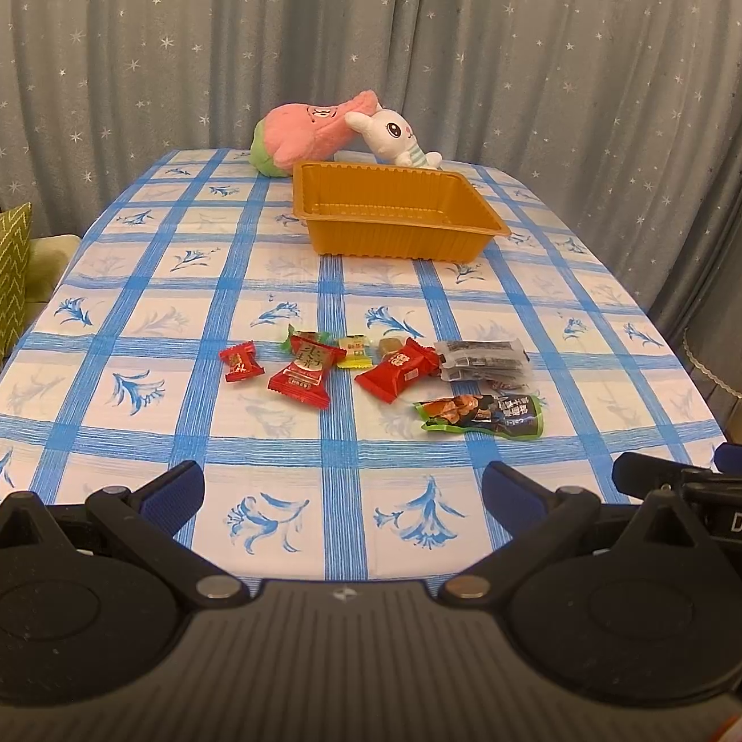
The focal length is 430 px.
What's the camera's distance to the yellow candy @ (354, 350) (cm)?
38.4
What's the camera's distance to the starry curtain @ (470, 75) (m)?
0.764
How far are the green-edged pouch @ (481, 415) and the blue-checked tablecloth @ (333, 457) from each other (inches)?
4.9
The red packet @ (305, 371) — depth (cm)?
33.9
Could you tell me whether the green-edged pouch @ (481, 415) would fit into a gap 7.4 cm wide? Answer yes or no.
yes
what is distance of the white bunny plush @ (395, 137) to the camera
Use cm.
63.5
